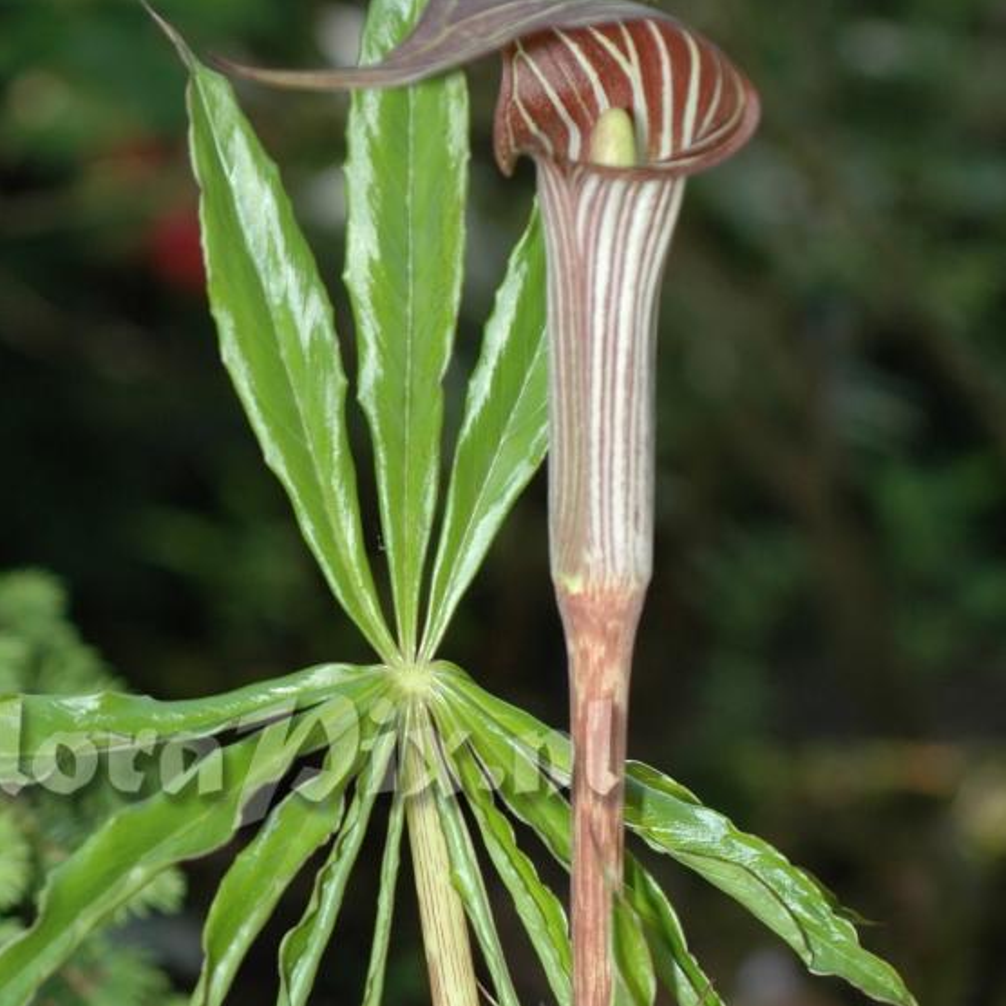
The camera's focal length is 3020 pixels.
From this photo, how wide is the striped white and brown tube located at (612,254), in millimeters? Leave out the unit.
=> 22
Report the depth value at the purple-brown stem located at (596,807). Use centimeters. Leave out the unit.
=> 58.3
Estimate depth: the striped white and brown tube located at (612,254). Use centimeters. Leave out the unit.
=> 56.4
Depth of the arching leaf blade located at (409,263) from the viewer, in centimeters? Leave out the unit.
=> 62.1
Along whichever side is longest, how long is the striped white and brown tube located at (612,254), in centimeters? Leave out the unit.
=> 10.6
